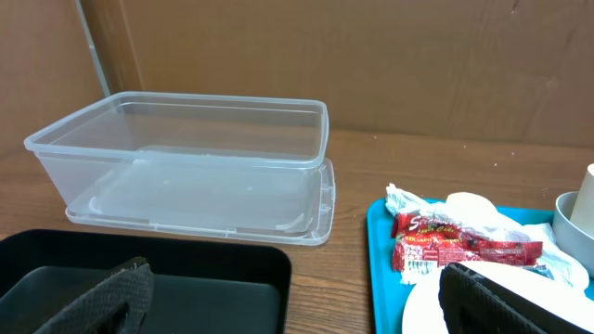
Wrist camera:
From the camera, how far is point x=45, y=237? Measure in millimetres. Answer in a sentence.
Answer:
The distance from the camera to point x=45, y=237 is 282 millimeters.
What's farther from the viewpoint: point x=41, y=250 or point x=185, y=115? Answer in a sentence.
Answer:
For point x=41, y=250 versus point x=185, y=115, the deeper object is point x=185, y=115.
How far away does point x=334, y=46 sit from the point where this was shot? Measure in millimetres. Answer in a sentence.
Answer:
The camera sees point x=334, y=46 at a depth of 529 millimeters.
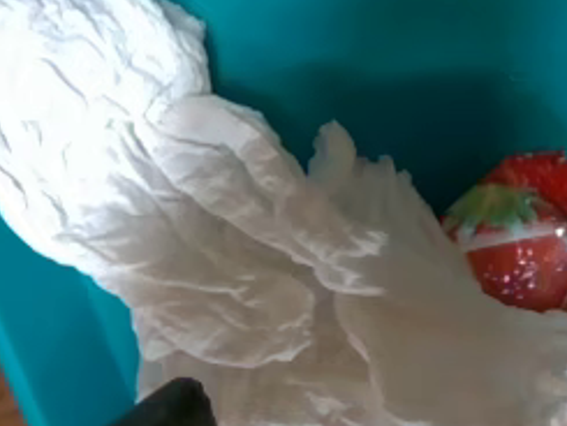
From the camera, how far is point x=299, y=302? Measure in millimetres. Answer in a sentence.
Answer:
The distance from the camera to point x=299, y=302 is 124 millimeters.
What's farther from the viewpoint: point x=475, y=355 or point x=540, y=79? Answer in a sentence.
Answer:
For point x=475, y=355 versus point x=540, y=79, the deeper object is point x=540, y=79.
How far away does point x=304, y=197 sit from the point where this was shot? Measure in millimetres. Answer in a sentence.
Answer:
The camera sees point x=304, y=197 at a depth of 126 millimeters.
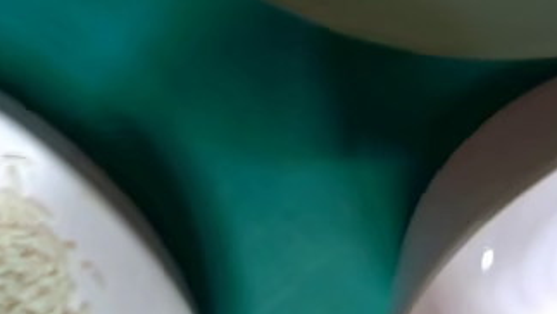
From the camera, how far is point x=556, y=292? Measure in millimetres. Answer in a sentence.
Answer:
The distance from the camera to point x=556, y=292 is 132 millimeters.
How far away does point x=349, y=94 sit from the point where this was shot? Measure in millimetres. Answer in a sentence.
Answer:
The camera sees point x=349, y=94 at a depth of 114 millimeters.
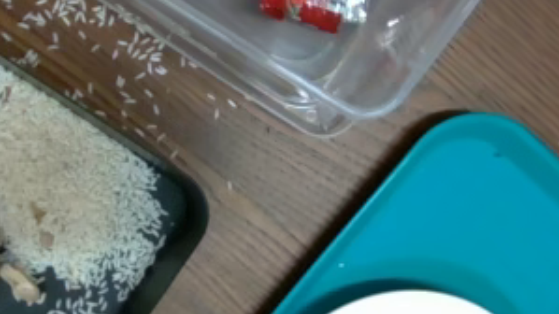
From the camera, how far is point x=524, y=227? Measure in millimetres. Answer in a sentence.
Answer:
The distance from the camera to point x=524, y=227 is 404 millimeters.
How far away does point x=393, y=101 sit from the point where this was shot? Measure in millimetres. Answer in a sentence.
Answer:
The camera sees point x=393, y=101 at a depth of 374 millimeters.
